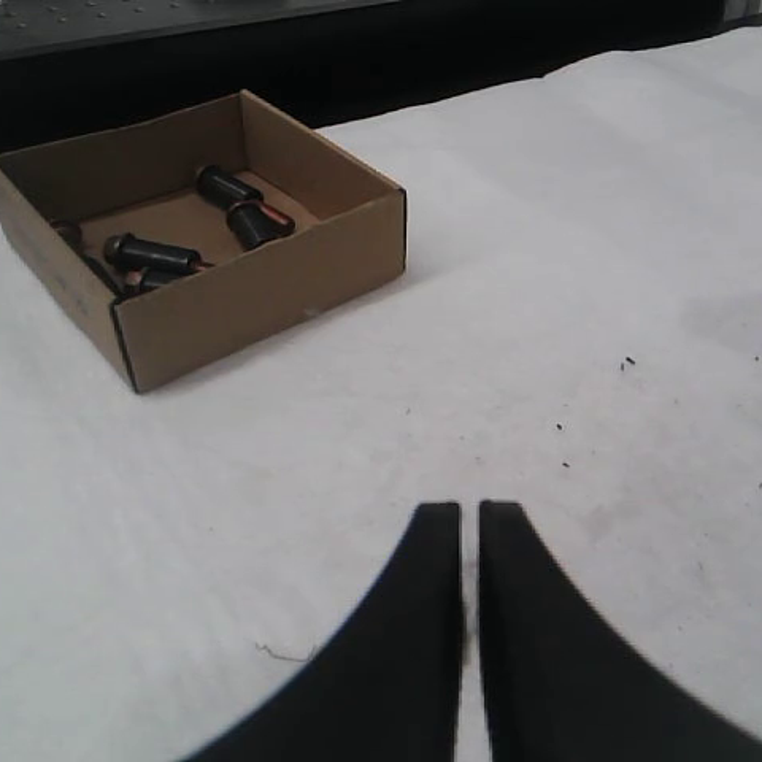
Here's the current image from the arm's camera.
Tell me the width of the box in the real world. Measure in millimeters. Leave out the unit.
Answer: 156
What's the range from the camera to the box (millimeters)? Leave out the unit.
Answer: 352
